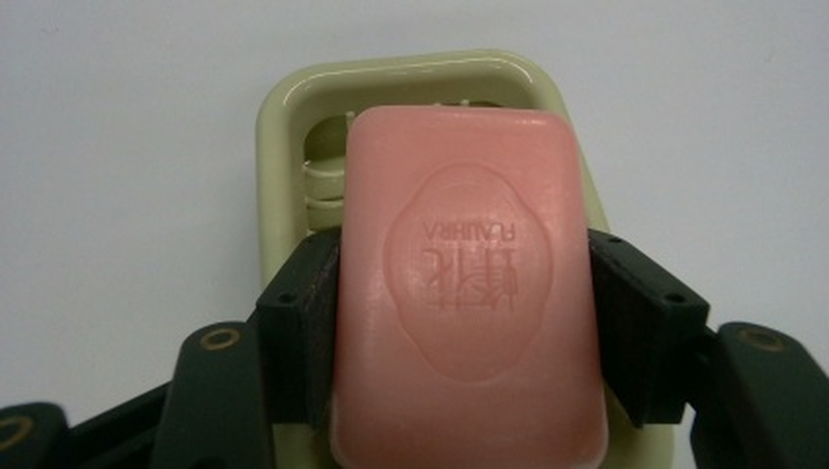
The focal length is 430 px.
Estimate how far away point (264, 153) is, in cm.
10.9
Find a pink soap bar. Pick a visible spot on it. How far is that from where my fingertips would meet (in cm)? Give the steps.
Where the fingertips would meet: at (450, 262), depth ≈ 11.4 cm
Pink soap bar: at (468, 376), depth ≈ 6.9 cm
Forward = object depth − fingertip depth = 6.9 − 11.4 = -4.5 cm
Right of the fingertips ≈ -0.1 cm
Down from the fingertips ≈ 1.6 cm
Total distance = √(forward² + right² + down²) = √((-4.5)² + (-0.1)² + 1.6²) = 4.8 cm
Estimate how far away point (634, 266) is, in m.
0.07
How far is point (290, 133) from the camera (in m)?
0.12
